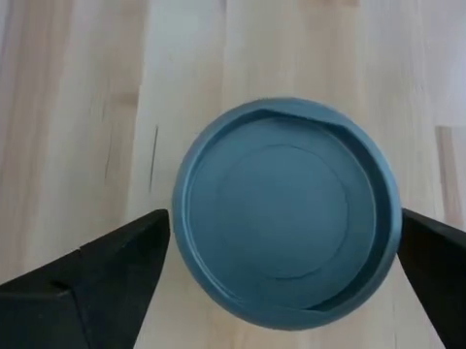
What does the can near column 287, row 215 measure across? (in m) About 0.066 meters.
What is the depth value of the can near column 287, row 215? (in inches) Approximately 3.7 inches.
